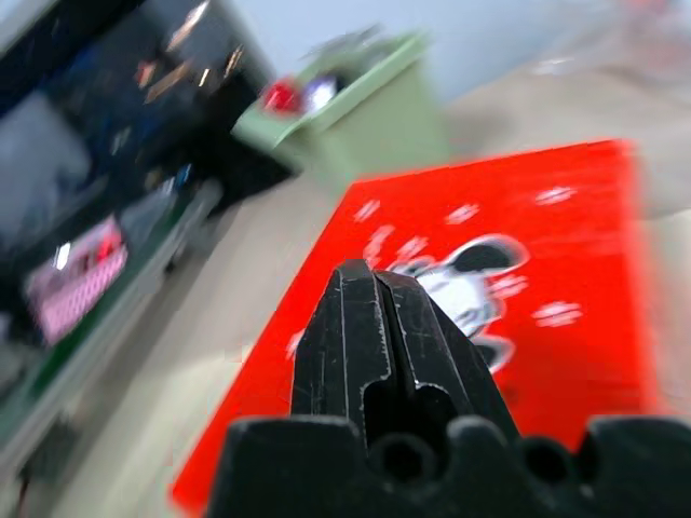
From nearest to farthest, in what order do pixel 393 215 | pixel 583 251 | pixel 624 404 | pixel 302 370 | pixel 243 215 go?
1. pixel 302 370
2. pixel 624 404
3. pixel 583 251
4. pixel 393 215
5. pixel 243 215

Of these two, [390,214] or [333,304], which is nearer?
[333,304]

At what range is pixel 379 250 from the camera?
0.213 m

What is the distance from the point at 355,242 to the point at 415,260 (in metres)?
0.041

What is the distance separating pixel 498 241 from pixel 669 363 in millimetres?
106

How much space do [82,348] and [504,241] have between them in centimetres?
46.9

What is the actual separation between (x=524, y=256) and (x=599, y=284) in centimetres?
3.0

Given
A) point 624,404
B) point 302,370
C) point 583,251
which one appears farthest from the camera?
point 583,251

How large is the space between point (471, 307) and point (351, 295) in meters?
0.099

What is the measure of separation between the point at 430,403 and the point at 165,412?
0.412 m

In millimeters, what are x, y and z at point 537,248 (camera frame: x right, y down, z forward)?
(77, -3, 166)

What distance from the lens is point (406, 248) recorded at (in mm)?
205

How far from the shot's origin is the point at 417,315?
73 millimetres

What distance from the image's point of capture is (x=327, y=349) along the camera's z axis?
0.067m

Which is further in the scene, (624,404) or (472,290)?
(472,290)

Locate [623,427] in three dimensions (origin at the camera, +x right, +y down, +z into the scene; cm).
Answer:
(3.2, 1.9, 4.7)

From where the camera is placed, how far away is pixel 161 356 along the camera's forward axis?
1.656 feet

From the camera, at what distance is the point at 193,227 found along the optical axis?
2.175 ft

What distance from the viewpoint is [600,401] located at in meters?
0.114

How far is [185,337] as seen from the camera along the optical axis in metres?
0.512

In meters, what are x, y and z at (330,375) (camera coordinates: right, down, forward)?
(-0.001, 0.017, 0.063)

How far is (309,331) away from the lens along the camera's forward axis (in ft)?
0.248

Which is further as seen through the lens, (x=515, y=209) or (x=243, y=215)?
(x=243, y=215)
